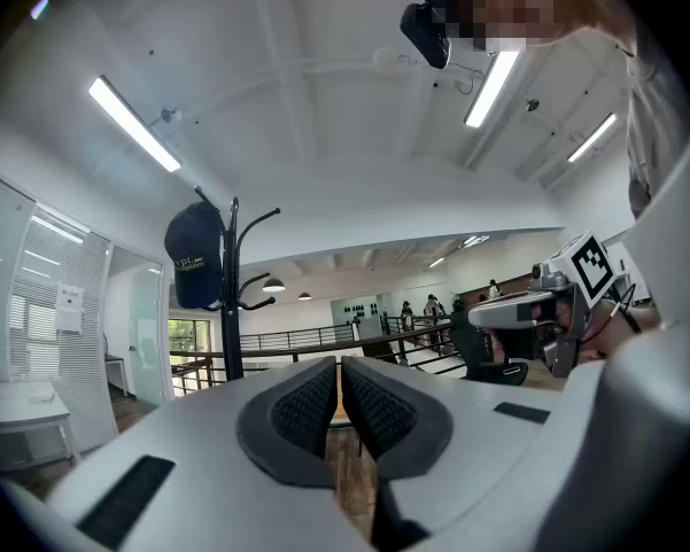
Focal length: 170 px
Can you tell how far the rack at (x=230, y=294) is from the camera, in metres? 0.441 metres.
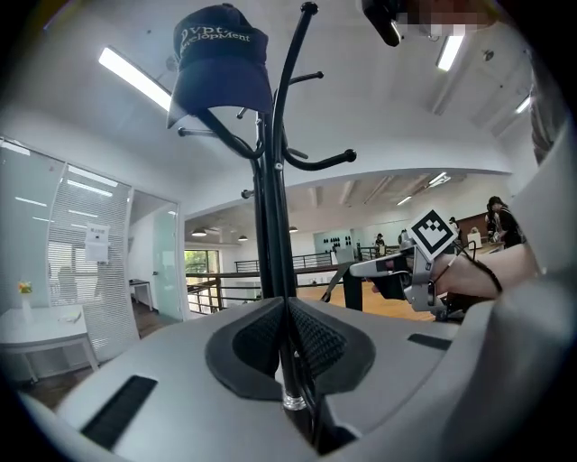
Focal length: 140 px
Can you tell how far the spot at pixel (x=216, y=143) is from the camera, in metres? 2.188 metres.
